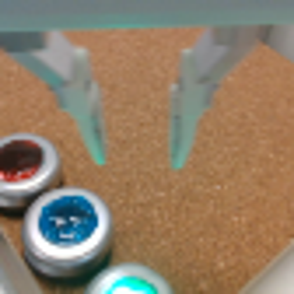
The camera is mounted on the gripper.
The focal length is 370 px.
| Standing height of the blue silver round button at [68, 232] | 4.0 cm |
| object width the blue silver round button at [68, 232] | 6.4 cm |
